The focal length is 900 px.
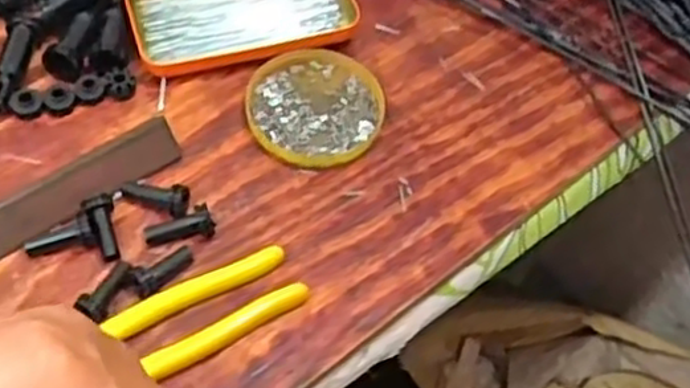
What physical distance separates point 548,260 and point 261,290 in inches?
35.85

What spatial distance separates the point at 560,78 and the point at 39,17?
0.34 m

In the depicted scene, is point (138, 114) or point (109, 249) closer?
point (109, 249)

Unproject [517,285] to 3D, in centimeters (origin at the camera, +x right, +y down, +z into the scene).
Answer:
(25.9, 13.9, 138.5)

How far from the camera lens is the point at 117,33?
55.8 centimetres

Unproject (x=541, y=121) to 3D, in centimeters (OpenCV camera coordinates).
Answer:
(12.3, -4.6, 58.0)

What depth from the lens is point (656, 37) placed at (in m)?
0.63

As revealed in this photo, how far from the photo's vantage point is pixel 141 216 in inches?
19.88

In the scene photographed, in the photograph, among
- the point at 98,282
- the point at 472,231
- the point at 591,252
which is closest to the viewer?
the point at 98,282

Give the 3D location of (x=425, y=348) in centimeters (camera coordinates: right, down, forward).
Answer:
(10.1, 19.7, 114.7)

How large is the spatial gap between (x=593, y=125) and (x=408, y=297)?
0.18 meters

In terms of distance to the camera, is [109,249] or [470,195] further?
[470,195]

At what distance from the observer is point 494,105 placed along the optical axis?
1.924ft

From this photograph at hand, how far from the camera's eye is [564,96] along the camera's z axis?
593 millimetres

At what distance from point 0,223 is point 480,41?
33.1 centimetres

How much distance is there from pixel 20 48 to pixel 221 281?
205 mm

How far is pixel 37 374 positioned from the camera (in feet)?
0.67

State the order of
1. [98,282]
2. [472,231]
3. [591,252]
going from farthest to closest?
[591,252], [472,231], [98,282]

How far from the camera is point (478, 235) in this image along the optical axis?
0.52 m

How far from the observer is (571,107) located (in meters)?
0.59

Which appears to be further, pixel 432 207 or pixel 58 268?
pixel 432 207

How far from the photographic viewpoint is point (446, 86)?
1.921 ft

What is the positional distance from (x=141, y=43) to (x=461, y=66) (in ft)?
0.69
